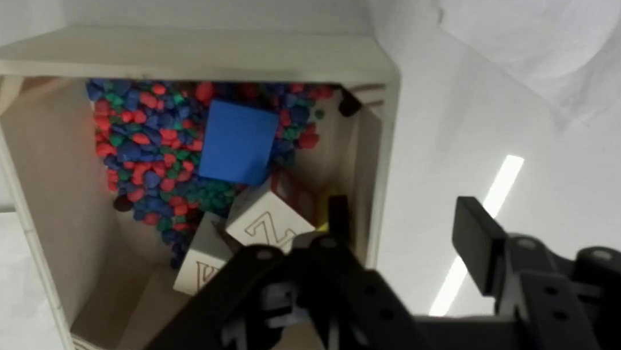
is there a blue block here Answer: yes
